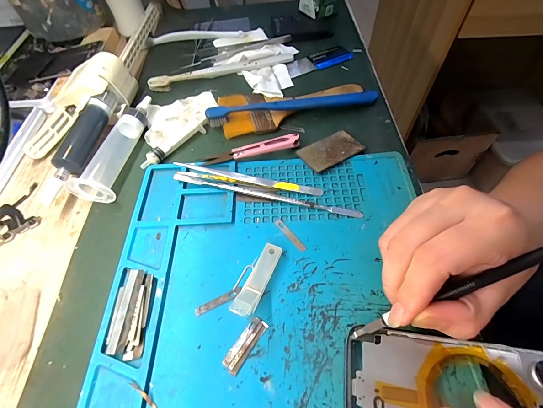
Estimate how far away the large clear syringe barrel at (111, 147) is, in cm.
28.6
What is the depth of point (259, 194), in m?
0.25
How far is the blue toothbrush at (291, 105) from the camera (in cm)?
30.6
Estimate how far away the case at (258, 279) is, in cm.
20.3
